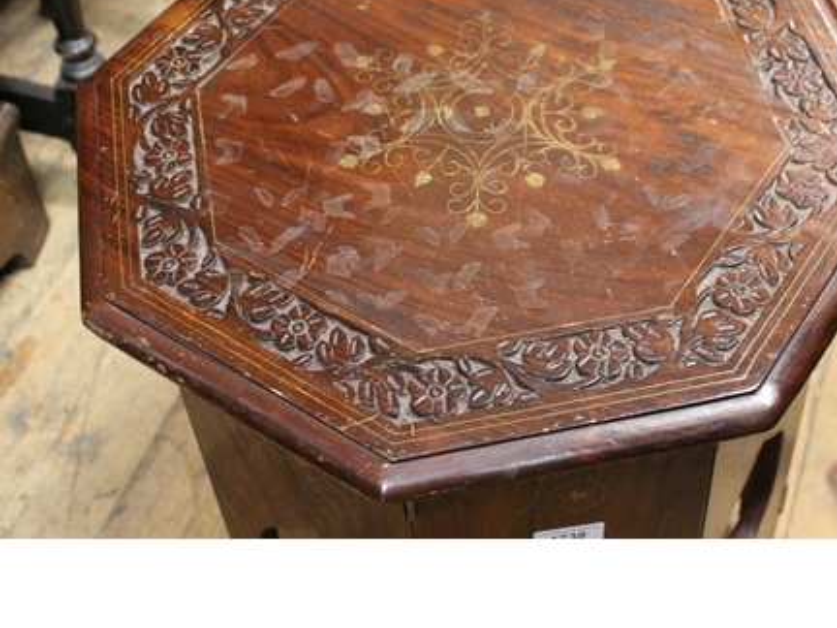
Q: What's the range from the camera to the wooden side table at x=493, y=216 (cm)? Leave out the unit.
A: 108.4
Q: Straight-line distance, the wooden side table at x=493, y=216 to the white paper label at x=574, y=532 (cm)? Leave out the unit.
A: 18.0
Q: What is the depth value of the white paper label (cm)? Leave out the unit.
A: 110.5
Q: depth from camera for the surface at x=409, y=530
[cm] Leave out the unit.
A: 106.6
